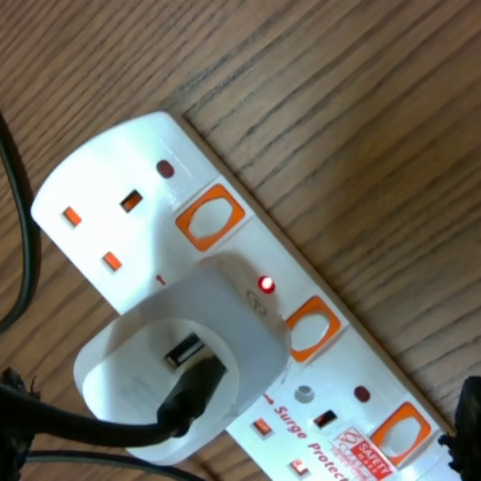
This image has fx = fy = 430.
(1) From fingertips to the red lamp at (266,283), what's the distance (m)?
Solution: about 0.066 m
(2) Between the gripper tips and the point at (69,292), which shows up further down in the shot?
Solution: the gripper tips
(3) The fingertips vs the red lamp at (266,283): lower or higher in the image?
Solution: lower
